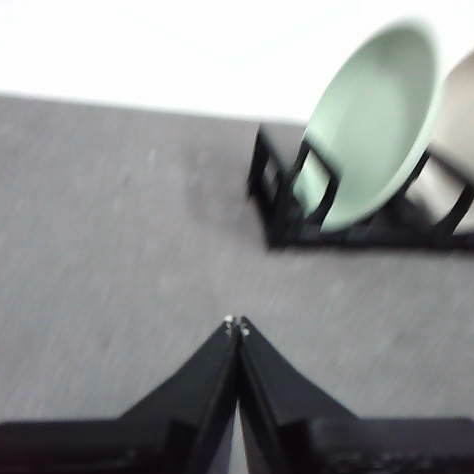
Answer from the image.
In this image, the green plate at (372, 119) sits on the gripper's right.
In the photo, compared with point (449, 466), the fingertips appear higher.
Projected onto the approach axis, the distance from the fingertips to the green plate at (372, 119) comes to 35.6 centimeters.
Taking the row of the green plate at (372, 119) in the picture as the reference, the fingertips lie below it.
